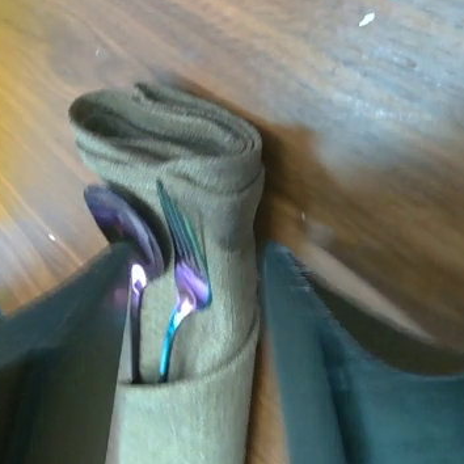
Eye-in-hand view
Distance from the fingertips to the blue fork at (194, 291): 0.04 metres.
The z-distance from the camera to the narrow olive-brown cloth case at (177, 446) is 0.23 metres.
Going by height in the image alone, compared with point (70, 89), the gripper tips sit lower.
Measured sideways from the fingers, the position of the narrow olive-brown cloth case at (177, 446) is 0.01 metres to the left.
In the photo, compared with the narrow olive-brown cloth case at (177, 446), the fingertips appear higher.
